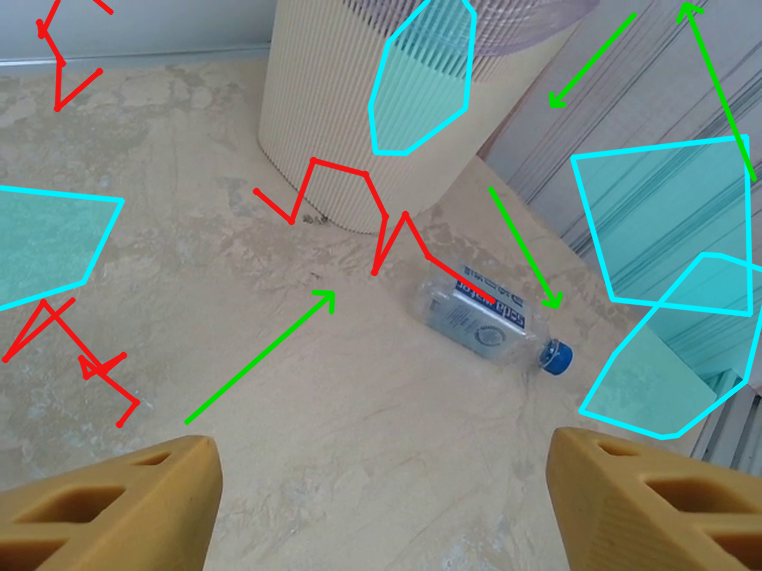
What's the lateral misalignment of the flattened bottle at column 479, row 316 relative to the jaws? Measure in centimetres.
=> right: 9.1 cm
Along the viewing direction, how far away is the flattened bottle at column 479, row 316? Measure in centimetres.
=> approx. 42.3 cm
